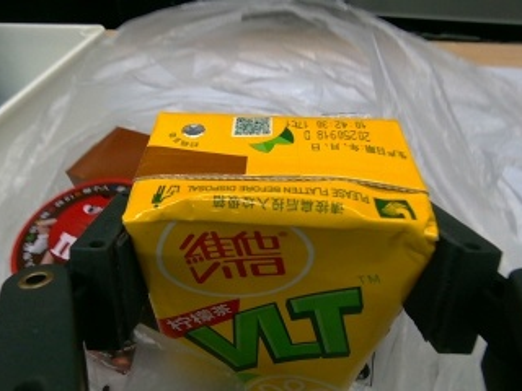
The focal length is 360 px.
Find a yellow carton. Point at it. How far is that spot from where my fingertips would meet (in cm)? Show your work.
Where the fingertips would meet: at (262, 216), depth ≈ 11.2 cm
Yellow carton: at (281, 225), depth ≈ 7.1 cm
Forward = object depth - fingertip depth = 7.1 - 11.2 = -4.1 cm
Right of the fingertips ≈ 0.1 cm
Down from the fingertips ≈ 0.0 cm
Total distance = √(forward² + right² + down²) = √((-4.1)² + 0.1² + 0.0²) = 4.1 cm
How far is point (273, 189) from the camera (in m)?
0.074
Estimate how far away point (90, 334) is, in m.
0.075
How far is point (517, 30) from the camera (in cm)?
134.6
